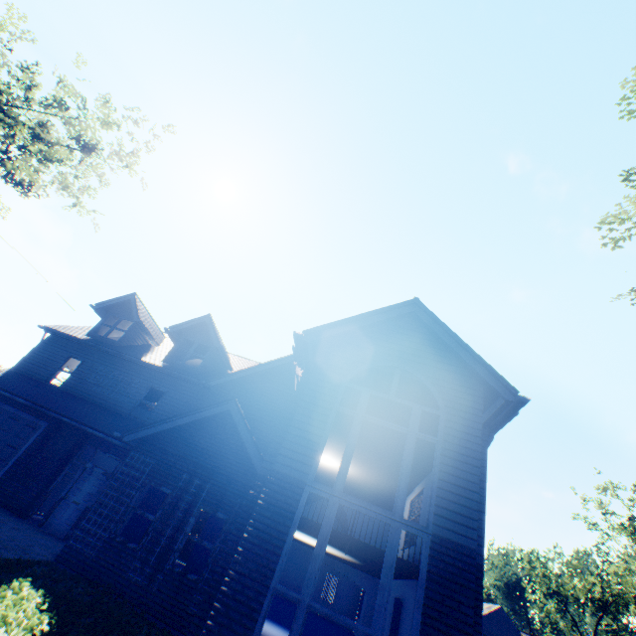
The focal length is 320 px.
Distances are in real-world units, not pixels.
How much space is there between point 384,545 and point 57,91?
106 ft

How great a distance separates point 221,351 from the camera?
1611cm

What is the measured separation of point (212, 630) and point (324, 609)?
73.5 inches

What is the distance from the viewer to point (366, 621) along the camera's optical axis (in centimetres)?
1694

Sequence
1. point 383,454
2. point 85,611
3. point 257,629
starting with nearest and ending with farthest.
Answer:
1. point 257,629
2. point 85,611
3. point 383,454

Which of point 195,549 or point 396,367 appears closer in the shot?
point 396,367

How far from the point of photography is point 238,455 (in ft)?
34.3

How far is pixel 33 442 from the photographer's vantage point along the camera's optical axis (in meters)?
13.4

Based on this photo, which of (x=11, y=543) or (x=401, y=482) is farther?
(x=11, y=543)

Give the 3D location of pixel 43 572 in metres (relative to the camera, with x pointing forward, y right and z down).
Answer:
(7.32, -6.32, 5.86)

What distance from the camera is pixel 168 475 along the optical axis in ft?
33.2

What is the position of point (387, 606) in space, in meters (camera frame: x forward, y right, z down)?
(5.36, 1.16, 4.86)

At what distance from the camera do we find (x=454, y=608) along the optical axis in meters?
5.32

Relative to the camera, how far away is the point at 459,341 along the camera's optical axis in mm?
8000

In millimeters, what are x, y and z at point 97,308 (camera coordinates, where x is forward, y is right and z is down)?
(17766, -12297, -527)

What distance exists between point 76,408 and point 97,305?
6639 millimetres

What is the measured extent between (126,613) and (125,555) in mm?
1550

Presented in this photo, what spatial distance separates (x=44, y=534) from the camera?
10.9 meters

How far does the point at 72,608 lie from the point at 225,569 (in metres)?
3.06

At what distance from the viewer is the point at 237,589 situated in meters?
5.54

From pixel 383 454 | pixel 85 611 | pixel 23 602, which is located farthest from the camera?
pixel 383 454

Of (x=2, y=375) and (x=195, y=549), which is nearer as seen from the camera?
(x=195, y=549)

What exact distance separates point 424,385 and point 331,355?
2.52 meters
